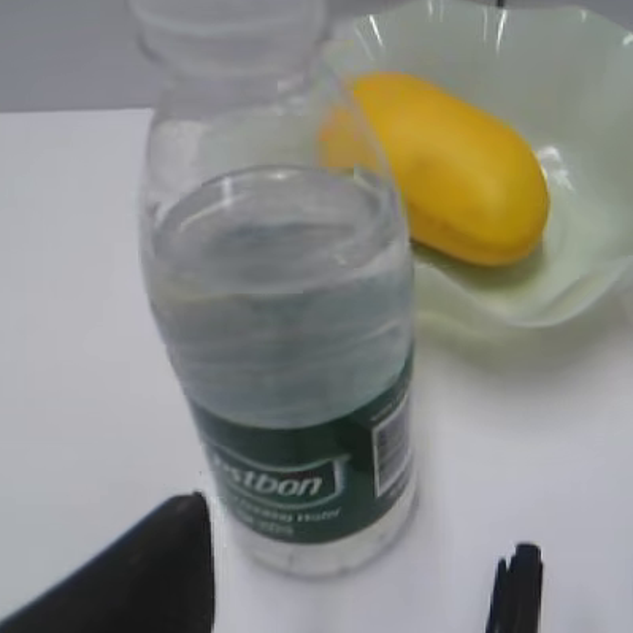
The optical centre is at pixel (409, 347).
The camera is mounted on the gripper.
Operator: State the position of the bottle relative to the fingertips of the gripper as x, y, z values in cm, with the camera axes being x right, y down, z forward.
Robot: (-3.0, -1.1, 4.9)
